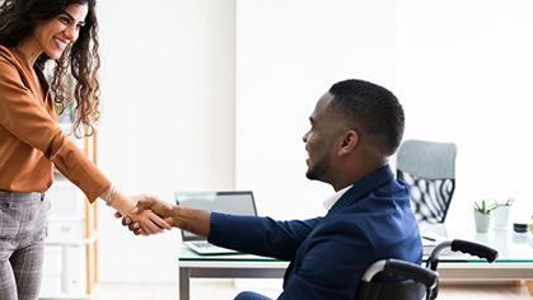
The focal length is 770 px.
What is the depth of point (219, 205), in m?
2.727
